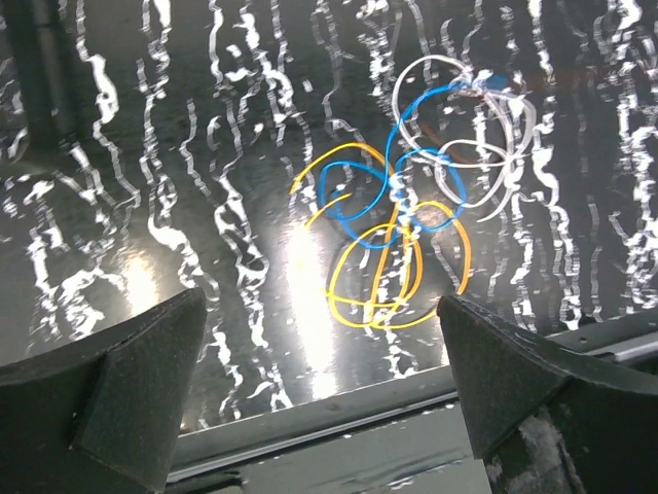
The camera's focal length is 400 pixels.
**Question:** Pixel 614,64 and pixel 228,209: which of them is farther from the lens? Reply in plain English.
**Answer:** Pixel 614,64.

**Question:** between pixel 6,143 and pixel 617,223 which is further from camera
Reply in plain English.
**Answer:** Farther: pixel 617,223

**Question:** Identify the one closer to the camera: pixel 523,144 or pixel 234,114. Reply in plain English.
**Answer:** Pixel 234,114, I think.

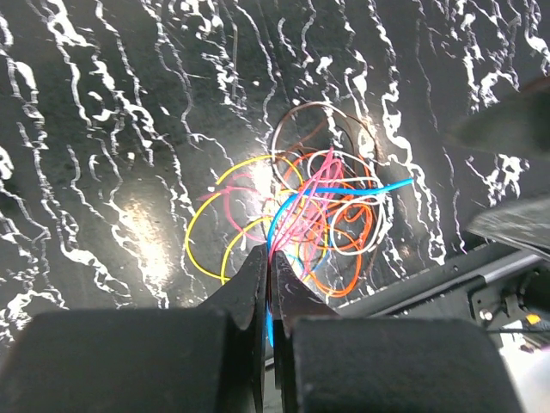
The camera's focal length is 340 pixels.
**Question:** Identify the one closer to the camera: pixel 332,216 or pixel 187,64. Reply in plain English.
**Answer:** Pixel 187,64, I think.

